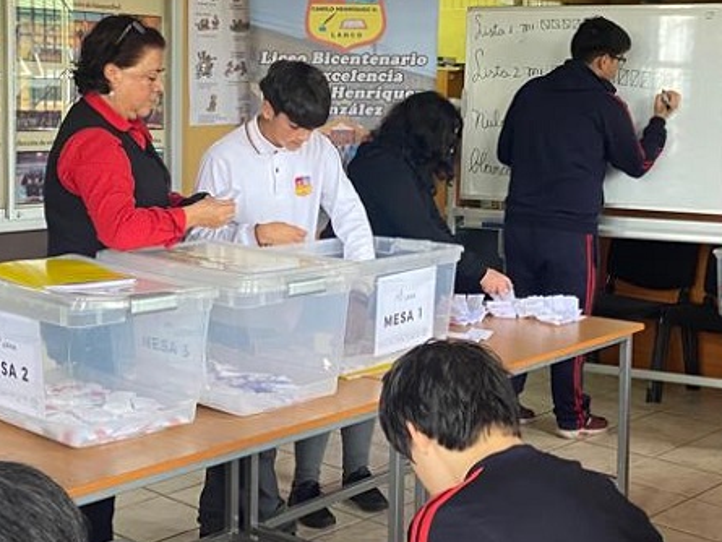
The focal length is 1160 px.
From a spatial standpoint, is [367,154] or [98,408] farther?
[367,154]

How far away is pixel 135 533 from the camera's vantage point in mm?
3833

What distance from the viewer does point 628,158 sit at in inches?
194

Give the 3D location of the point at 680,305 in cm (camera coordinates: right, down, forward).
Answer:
(149, 16, 548)

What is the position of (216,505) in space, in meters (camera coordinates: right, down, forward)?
(-0.44, 0.71, 3.58)

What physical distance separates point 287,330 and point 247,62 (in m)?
2.84

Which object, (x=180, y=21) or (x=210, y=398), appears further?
(x=180, y=21)

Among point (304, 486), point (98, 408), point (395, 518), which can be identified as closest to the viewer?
point (98, 408)

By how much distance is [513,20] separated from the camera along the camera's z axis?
5428mm

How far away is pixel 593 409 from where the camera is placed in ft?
18.0

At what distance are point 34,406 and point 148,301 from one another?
1.05 ft

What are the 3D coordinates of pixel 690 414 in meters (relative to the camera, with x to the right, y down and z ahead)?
(1.50, 0.65, 5.38)

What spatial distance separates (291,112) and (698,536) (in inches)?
78.3

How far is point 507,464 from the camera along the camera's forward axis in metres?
1.57

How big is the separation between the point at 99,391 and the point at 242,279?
0.38 metres

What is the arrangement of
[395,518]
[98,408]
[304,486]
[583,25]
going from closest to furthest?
[98,408], [395,518], [304,486], [583,25]

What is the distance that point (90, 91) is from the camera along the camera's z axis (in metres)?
2.93

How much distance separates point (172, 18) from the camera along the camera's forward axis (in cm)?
499

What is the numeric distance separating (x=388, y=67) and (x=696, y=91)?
136 cm

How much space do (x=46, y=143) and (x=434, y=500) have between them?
11.4ft

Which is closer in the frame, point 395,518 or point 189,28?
point 395,518

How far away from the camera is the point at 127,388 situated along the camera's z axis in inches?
97.2

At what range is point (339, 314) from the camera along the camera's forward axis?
2780 mm
